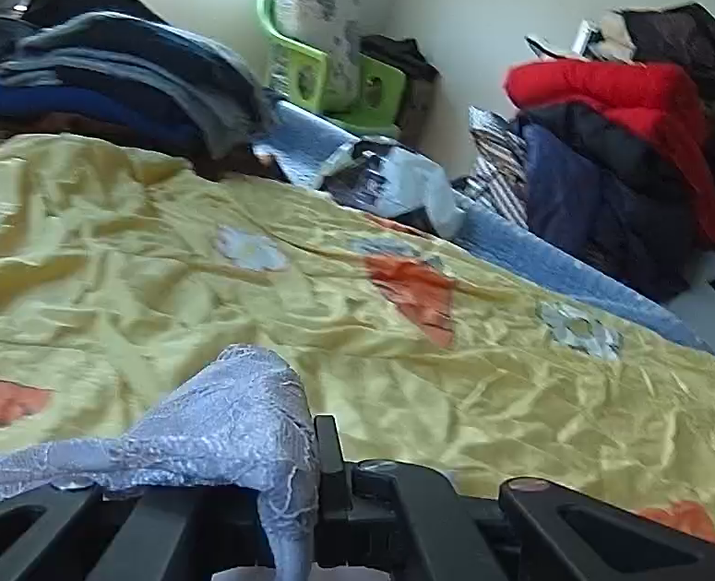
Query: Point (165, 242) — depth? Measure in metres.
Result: 0.497 m
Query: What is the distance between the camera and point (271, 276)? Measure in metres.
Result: 0.517 m
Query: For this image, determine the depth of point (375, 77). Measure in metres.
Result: 2.346 m
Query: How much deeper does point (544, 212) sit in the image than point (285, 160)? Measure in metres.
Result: 0.448 m
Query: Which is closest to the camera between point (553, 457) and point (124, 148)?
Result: point (553, 457)
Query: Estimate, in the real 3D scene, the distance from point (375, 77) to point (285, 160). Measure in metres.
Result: 1.413 m
